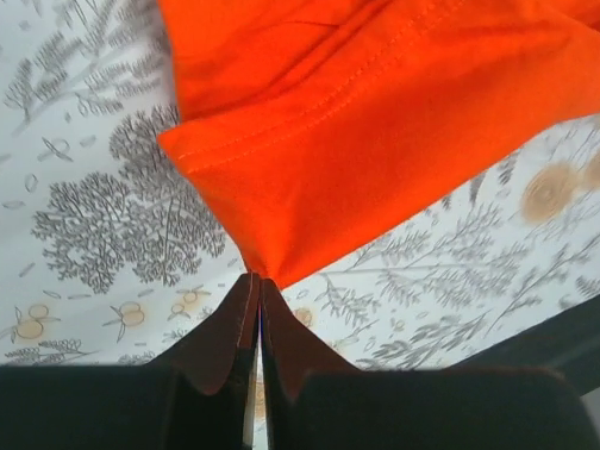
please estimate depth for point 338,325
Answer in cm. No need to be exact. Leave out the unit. 29
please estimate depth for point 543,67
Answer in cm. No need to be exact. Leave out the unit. 22
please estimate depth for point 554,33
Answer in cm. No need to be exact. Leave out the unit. 22
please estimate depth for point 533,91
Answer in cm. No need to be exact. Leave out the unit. 22
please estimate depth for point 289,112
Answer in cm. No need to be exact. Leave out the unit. 20
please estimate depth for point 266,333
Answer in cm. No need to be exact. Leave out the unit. 10
